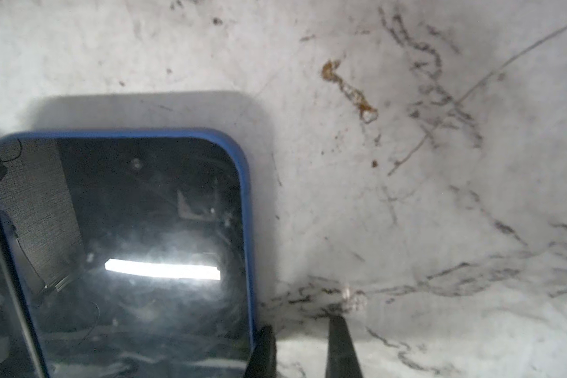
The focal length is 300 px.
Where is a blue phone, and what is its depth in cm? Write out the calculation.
Position in the image: (128, 263)
Opposite edges: (22, 293), (252, 284)
Size in the image = √((252 − 22)² + (293 − 284)²) = 230 px
True size ≈ 7.0 cm
Distance from the camera = focal length × true size ÷ size in the image = 300 × 7.0 ÷ 230 = 9.1 cm
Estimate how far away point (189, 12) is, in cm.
7.5
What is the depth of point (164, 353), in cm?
9.3
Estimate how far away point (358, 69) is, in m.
0.076
